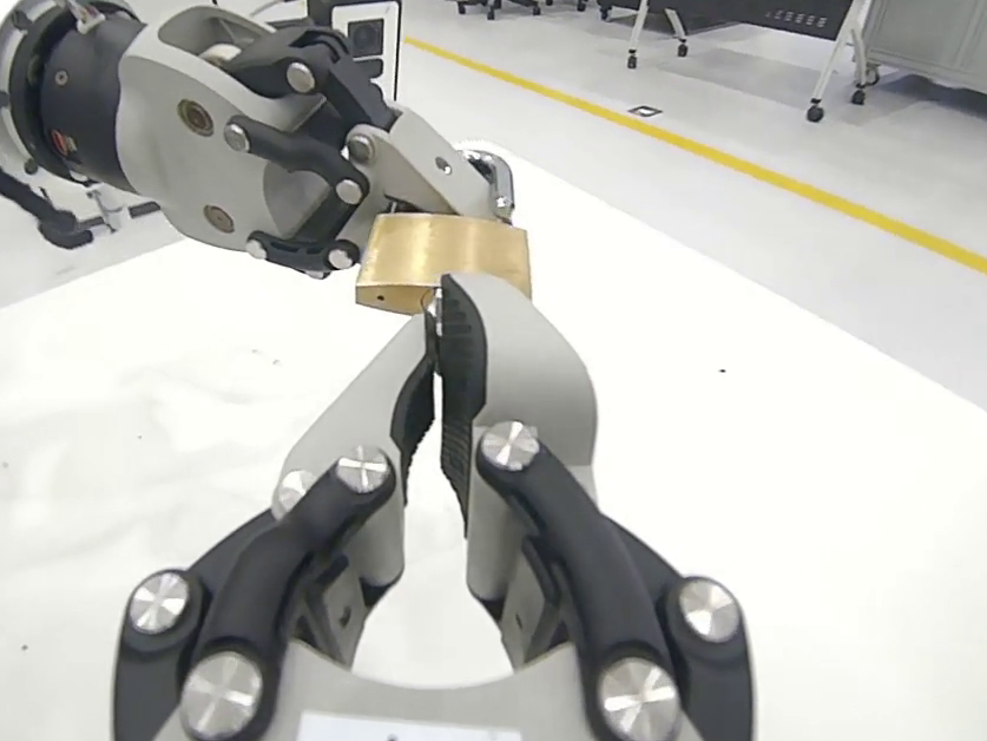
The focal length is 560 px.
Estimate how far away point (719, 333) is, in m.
0.391
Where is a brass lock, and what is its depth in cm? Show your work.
Location: (413, 249)
Edges: (362, 263), (528, 263)
Size in pixels = 528 - 362 = 166 px
Actual size: about 4.4 cm
Depth = focal length * actual size / size in pixels = 560 * 4.4 / 166 = 14.8 cm
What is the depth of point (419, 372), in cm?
10.3
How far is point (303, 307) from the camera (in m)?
0.462
